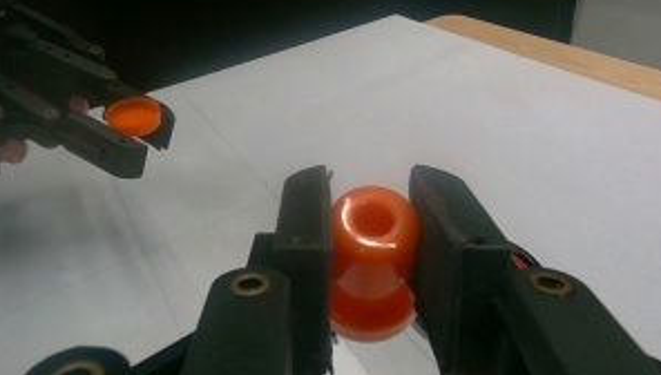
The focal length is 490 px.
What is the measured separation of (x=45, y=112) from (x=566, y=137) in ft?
1.093

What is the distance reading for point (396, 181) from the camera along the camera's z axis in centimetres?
33.4

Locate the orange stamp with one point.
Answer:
[371,257]

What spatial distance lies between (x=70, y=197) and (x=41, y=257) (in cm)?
6.5

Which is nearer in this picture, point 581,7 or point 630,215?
point 630,215

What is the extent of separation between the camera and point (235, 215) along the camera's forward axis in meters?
0.325

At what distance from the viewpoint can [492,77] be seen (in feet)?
1.464

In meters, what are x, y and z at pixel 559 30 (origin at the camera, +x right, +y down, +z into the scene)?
(0.715, -0.492, 1.506)

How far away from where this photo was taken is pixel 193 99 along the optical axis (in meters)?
0.477

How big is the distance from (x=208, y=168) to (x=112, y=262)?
10.4 centimetres

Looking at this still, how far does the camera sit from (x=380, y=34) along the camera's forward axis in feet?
1.840

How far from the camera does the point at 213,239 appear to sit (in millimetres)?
306

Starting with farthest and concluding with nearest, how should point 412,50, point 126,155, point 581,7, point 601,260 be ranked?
point 581,7, point 412,50, point 601,260, point 126,155

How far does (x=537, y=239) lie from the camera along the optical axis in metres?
0.275

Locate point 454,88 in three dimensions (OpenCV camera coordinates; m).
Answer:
(0.112, -0.090, 0.438)

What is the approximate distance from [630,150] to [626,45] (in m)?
1.415

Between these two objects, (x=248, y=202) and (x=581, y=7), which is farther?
(x=581, y=7)

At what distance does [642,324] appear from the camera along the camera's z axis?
0.224 m
